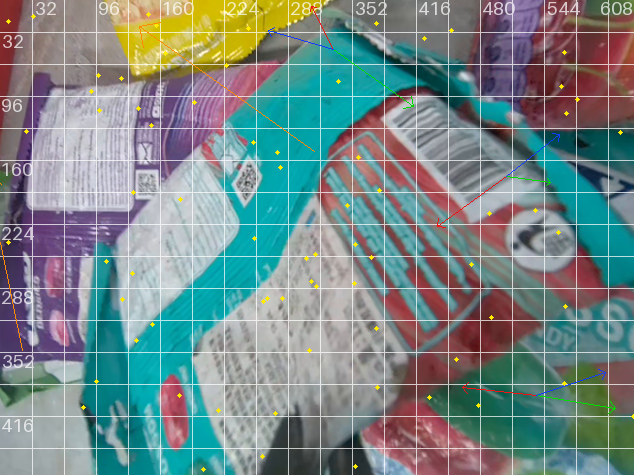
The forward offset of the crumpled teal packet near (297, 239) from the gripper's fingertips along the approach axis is 0.030 m.
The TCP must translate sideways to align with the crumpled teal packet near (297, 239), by 0.003 m left.
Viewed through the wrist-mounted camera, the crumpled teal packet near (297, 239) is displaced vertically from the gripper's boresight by 0.029 m up.
